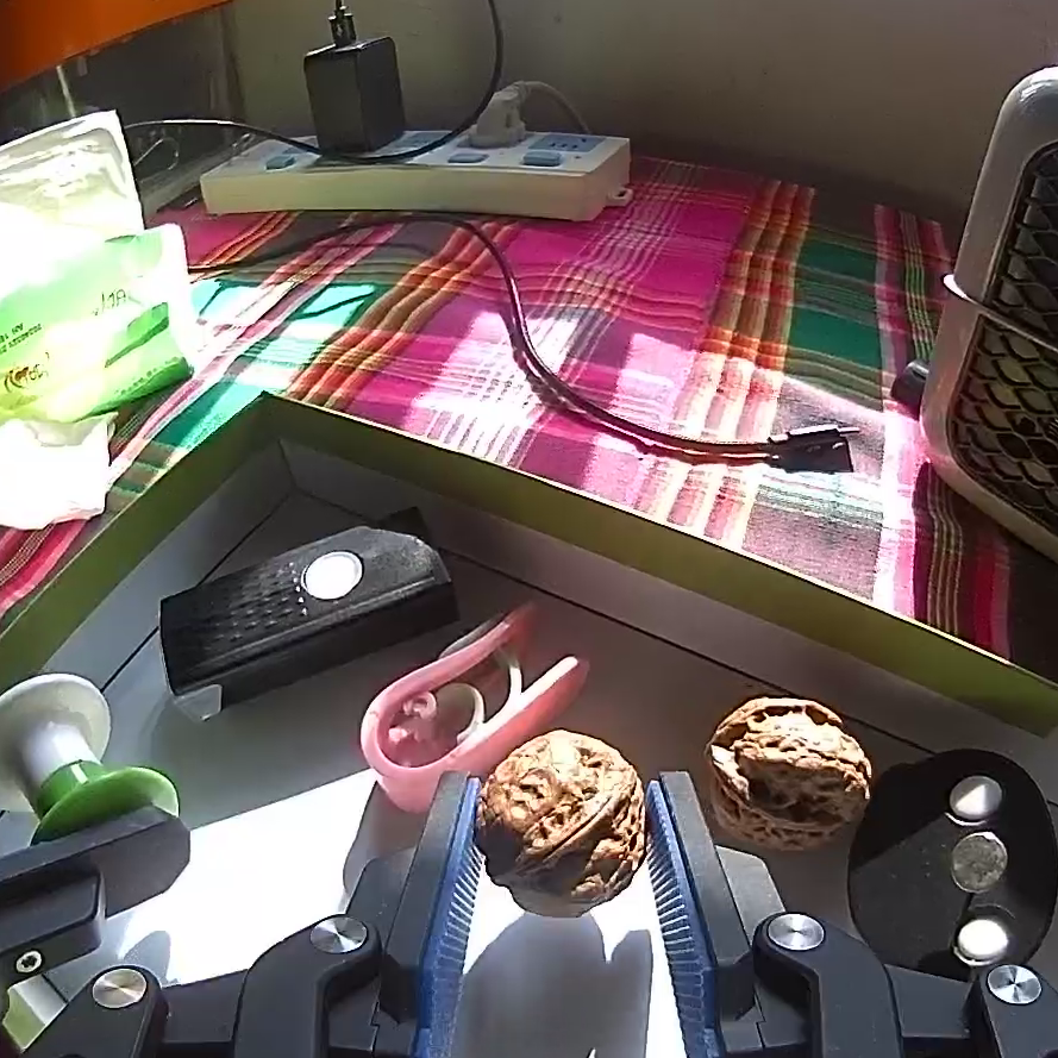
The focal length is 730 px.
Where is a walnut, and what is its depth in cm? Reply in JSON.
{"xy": [559, 821], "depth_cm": 10.5}
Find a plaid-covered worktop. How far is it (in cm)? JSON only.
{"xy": [682, 313], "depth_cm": 25.8}
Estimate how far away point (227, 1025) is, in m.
0.066
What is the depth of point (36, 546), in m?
0.199
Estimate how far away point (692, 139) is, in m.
0.411
